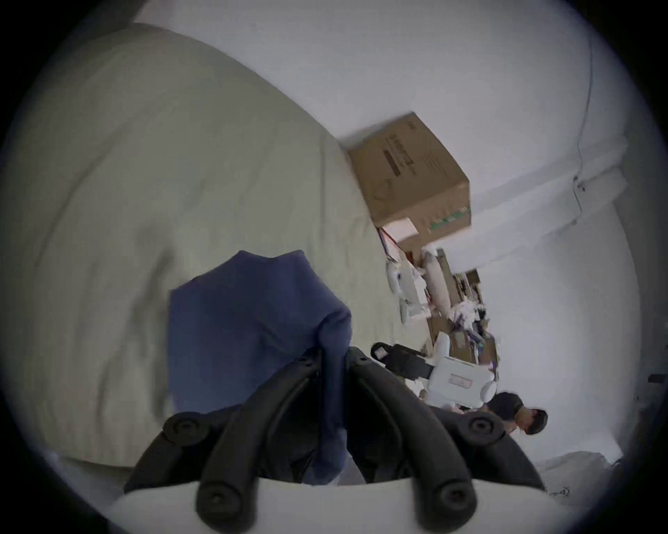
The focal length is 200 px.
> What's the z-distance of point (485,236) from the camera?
roughly 235.5 centimeters
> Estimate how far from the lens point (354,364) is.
roughly 9.0 centimeters
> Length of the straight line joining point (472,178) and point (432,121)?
roughly 89.7 centimeters
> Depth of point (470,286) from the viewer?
roughly 252.5 centimeters
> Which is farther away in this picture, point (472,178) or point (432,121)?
point (472,178)
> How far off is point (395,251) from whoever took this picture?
roughly 102.5 centimeters
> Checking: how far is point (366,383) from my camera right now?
roughly 7.5 centimeters
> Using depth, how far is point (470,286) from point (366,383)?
roughly 319.7 centimeters
